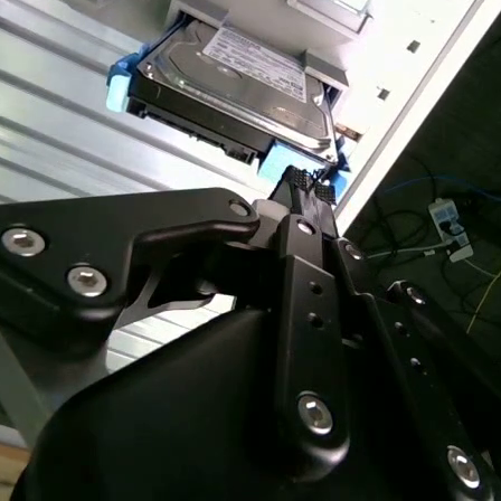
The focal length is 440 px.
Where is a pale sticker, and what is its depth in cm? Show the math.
Position in the image: (279, 71)
Endpoints: (211, 39), (306, 85)
Span in the image = √((306 - 211)² + (85 - 39)²) = 106 px
Actual span ≈ 6.1 cm
Distance from the camera = focal length × actual span / span in the image = 440 × 6.1 / 106 = 25.3 cm
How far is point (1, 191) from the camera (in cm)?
40.3
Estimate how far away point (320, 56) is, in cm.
31.8
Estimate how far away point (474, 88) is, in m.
1.12
